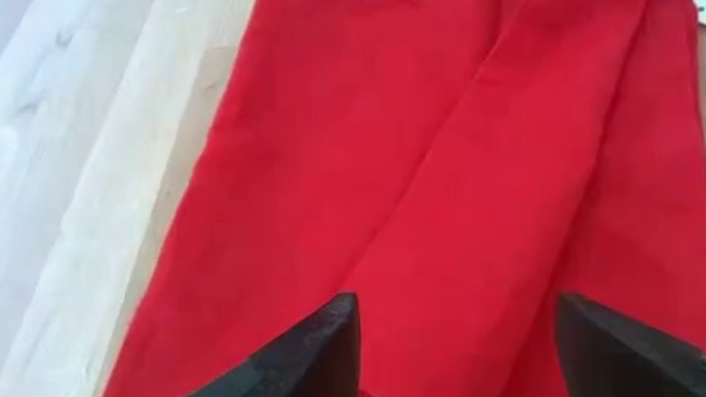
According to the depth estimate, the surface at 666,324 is 15.9 cm from the camera.
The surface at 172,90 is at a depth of 28.8 cm.
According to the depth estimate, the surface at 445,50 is 24.6 cm from the camera.
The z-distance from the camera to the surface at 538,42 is 22.6 cm.
